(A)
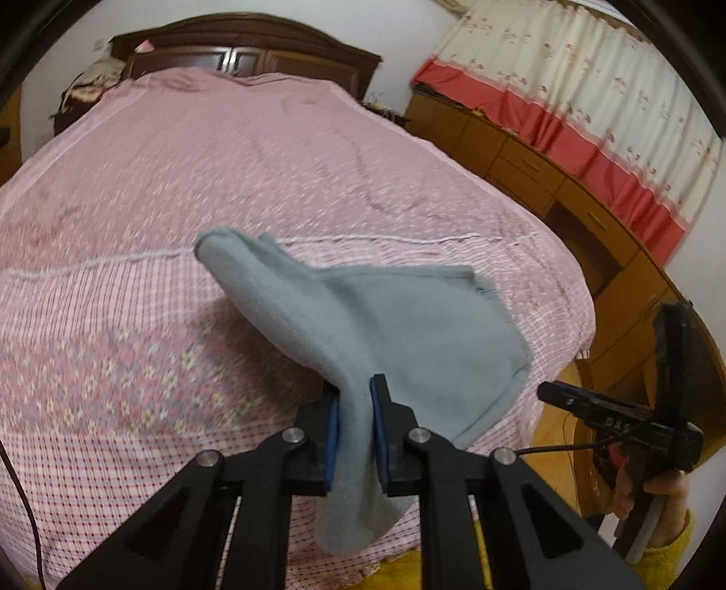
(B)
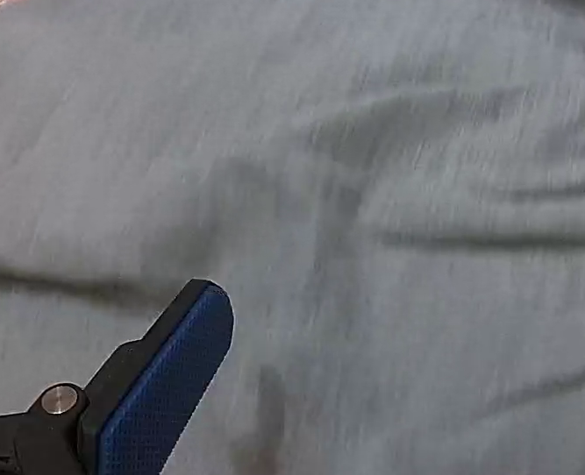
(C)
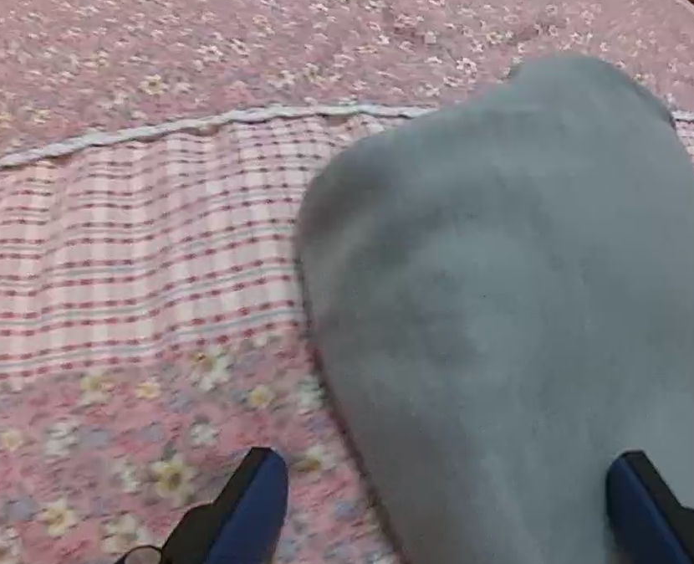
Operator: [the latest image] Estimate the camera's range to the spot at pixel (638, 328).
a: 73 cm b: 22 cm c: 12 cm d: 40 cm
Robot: c
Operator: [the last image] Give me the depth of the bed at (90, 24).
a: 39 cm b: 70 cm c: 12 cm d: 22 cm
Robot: d
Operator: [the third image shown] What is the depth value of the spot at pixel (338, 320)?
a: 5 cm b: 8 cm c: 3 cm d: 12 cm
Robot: d
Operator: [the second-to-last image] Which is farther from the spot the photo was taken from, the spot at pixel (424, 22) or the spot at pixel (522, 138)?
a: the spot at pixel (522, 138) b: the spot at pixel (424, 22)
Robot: b
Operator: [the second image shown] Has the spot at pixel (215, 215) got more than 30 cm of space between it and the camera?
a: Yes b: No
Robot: b
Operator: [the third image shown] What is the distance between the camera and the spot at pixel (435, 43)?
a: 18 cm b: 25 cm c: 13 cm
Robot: b
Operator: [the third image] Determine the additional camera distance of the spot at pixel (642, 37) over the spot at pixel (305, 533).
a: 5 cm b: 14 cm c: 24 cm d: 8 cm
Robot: c
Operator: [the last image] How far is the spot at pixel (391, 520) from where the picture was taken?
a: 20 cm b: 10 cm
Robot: b
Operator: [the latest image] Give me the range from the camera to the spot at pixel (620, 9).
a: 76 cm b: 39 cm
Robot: b
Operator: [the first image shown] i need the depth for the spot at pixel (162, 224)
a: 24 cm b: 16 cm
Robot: a
